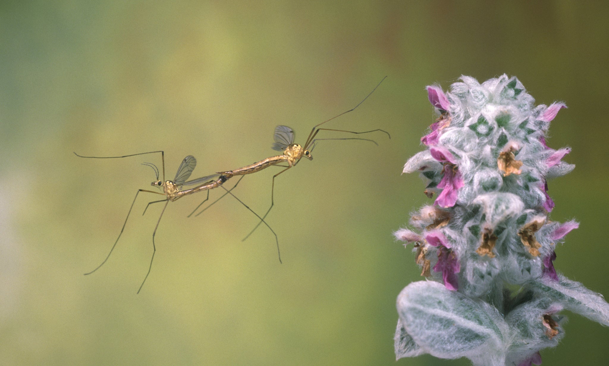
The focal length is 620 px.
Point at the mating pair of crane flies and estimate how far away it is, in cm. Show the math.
Location: (220, 178)
Edge pixels: (86, 273), (384, 79)
Apparent size = √((384 − 86)² + (273 − 79)²) = 356 px
True size ≈ 6.6 cm
Distance from the camera = focal length × true size ÷ apparent size = 620 × 6.6 ÷ 356 = 11.5 cm
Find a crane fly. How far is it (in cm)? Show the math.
Location: (174, 194)
Edge pixels: (85, 275), (227, 178)
Apparent size = √((227 − 85)² + (275 − 178)²) = 172 px
True size ≈ 3.3 cm
Distance from the camera = focal length × true size ÷ apparent size = 620 × 3.3 ÷ 172 = 11.9 cm
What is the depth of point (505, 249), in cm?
7.6
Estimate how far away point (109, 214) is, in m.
0.14
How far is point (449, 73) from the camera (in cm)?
14.0
